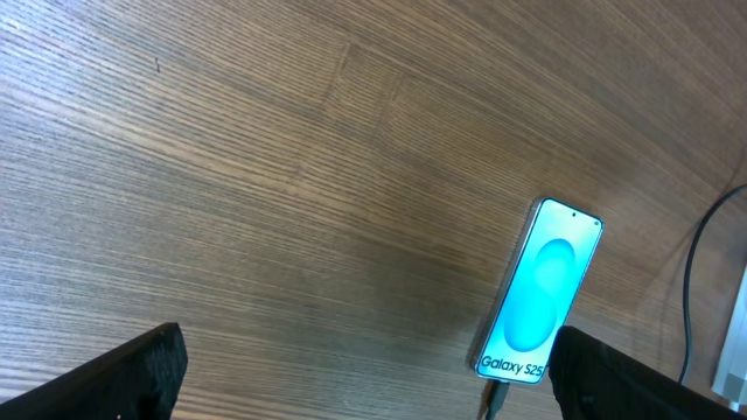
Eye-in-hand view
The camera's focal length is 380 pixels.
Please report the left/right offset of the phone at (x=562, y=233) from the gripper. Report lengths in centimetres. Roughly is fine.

right: 14 centimetres

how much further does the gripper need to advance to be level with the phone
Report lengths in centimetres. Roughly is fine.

roughly 18 centimetres

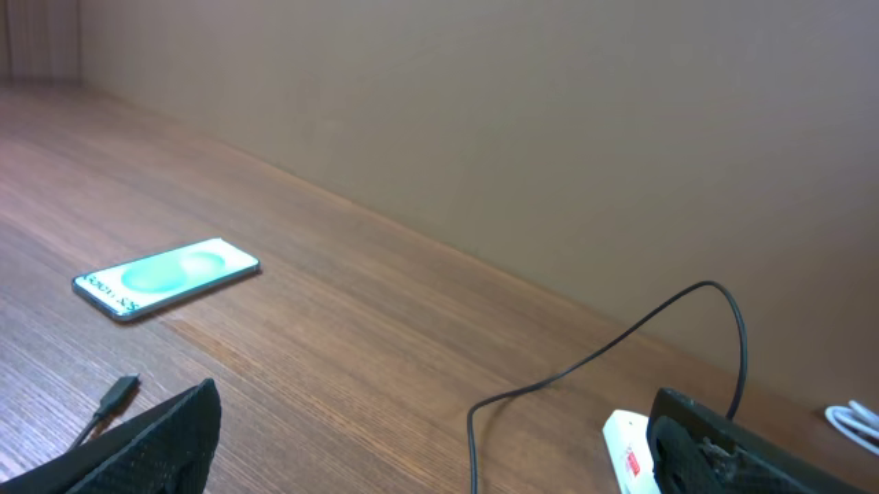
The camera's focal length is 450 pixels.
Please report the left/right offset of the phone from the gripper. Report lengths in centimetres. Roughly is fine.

left: 25 centimetres

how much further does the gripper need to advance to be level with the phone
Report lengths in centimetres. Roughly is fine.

roughly 25 centimetres

